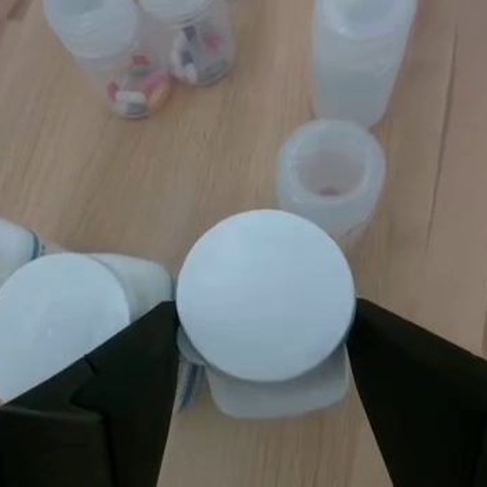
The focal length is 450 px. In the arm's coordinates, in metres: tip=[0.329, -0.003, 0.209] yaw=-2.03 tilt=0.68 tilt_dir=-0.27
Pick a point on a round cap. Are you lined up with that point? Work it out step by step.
Round cap: pixel (266, 297)
Going straight down, the gripper lands at: (262, 321)
Offset right in the picture ≈ 0.002 m
Offset up in the picture ≈ 0.003 m
Picture right, in the arm's axes = (cos(yaw), sin(yaw)) = (cos(-2.03), sin(-2.03)) = (-0.443, -0.896)
Picture up, in the arm's axes = (-sin(yaw), cos(yaw)) = (0.896, -0.443)
Move = offset right × picture right + offset up × picture up = 0.002 × (-0.443, -0.896) + 0.003 × (0.896, -0.443) = (0.002, -0.003) m
New position = tip + move = (0.329, -0.003) + (0.002, -0.003) = (0.331, -0.006) m
Distance to move = √(0.002² + (-0.003)²) = 0.004 m
Lined up (within 0.02 m)? 0.004 < 0.02, so yes
